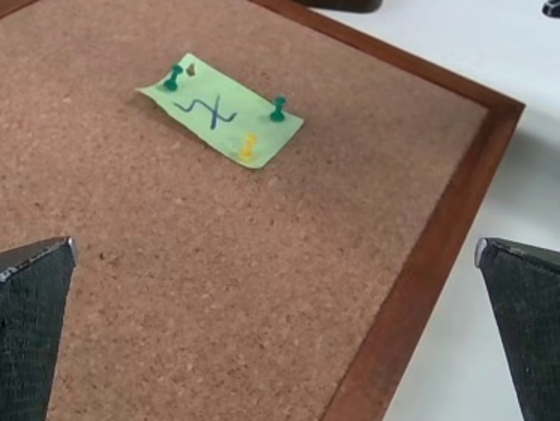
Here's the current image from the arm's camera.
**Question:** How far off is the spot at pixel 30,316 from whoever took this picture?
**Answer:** Approx. 8 centimetres

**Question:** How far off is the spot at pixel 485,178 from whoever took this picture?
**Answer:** Approx. 32 centimetres

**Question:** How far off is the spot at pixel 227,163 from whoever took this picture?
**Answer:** Approx. 28 centimetres

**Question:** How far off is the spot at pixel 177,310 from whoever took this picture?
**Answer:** Approx. 22 centimetres

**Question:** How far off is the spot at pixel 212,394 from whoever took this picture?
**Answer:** Approx. 20 centimetres

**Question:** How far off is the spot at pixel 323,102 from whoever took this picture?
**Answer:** Approx. 34 centimetres

